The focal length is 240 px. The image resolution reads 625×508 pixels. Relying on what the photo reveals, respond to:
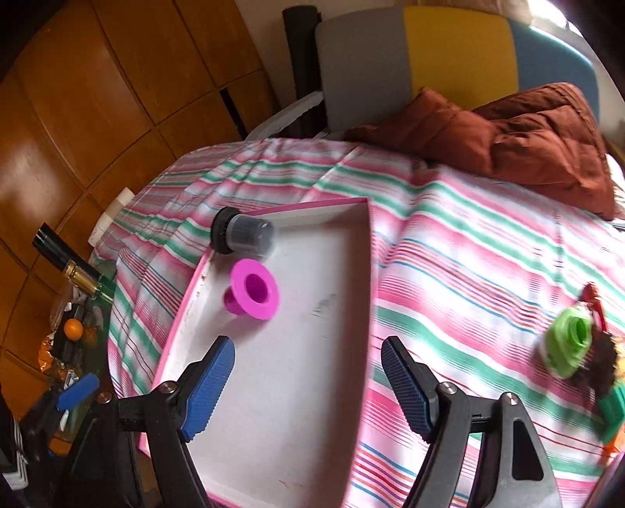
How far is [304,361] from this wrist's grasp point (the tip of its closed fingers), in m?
0.073

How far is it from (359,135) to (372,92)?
546 millimetres

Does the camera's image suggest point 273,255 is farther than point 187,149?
No

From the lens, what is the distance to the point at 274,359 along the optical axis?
19.9 cm

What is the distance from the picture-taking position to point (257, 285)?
0.222m

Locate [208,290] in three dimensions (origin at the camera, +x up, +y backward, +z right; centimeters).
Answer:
(-2.1, -27.0, -11.8)

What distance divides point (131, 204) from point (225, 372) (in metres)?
0.848

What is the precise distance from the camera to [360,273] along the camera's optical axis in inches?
8.81

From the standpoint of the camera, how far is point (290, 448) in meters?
0.150

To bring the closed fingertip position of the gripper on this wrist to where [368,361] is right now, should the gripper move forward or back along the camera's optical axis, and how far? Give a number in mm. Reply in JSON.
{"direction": "forward", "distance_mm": 19}

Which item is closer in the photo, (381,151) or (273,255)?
(273,255)

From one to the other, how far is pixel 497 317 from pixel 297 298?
7.54 inches

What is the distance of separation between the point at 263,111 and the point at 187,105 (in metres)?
0.488

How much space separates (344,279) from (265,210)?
0.132m

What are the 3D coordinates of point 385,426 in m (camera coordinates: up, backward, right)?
(-0.108, -0.138, 0.056)

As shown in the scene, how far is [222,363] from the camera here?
100 millimetres

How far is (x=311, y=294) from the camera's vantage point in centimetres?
22.8

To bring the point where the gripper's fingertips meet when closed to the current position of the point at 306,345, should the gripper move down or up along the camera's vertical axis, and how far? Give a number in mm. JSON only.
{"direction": "down", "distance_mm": 25}

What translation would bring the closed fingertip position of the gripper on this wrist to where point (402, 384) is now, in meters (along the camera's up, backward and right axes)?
(-0.009, 0.043, 0.038)

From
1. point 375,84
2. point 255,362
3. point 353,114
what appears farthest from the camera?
point 353,114

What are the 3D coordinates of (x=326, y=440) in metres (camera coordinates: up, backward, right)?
(-0.125, -0.147, 0.015)

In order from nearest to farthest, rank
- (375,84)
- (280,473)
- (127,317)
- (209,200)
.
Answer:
1. (280,473)
2. (127,317)
3. (209,200)
4. (375,84)

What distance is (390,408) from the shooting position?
0.471ft

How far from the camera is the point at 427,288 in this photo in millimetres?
192

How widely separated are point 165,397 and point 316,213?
0.242 metres

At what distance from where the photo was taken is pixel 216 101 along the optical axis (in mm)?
900

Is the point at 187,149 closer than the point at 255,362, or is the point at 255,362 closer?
the point at 255,362
